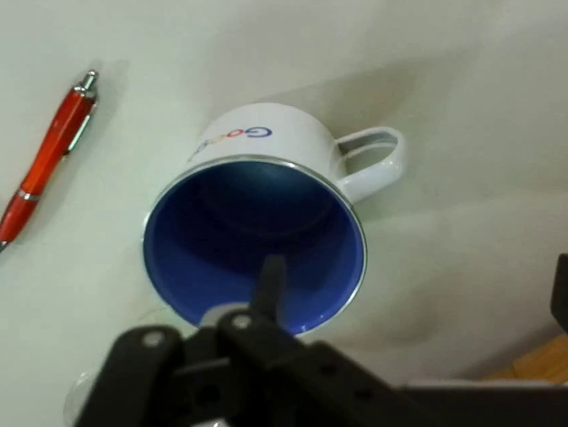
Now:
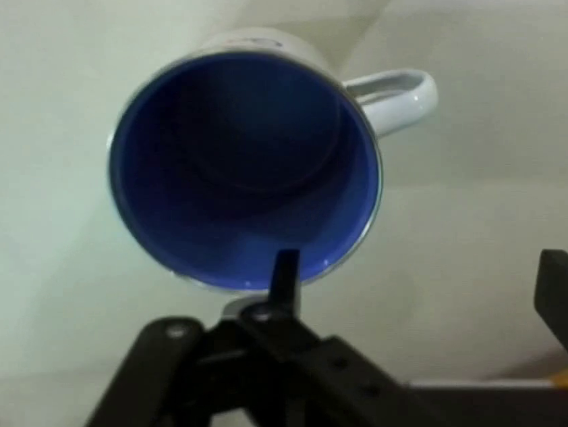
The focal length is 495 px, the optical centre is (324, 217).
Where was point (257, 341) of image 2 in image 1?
on the gripper
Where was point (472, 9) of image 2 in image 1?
out of view
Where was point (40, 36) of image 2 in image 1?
out of view
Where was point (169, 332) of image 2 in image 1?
on the gripper
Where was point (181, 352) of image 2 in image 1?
on the gripper
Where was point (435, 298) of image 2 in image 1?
out of view
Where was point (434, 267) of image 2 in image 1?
out of view
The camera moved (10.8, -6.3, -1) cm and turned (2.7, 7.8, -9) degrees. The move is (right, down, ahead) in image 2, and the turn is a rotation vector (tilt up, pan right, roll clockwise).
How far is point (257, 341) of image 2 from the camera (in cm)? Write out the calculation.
Same point in image 1: it moves with the camera, so can't triangulate
Depth ≈ 10.8 cm
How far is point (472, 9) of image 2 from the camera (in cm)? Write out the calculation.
Same point in image 1: out of view, so can't triangulate
Depth ≈ 22.8 cm
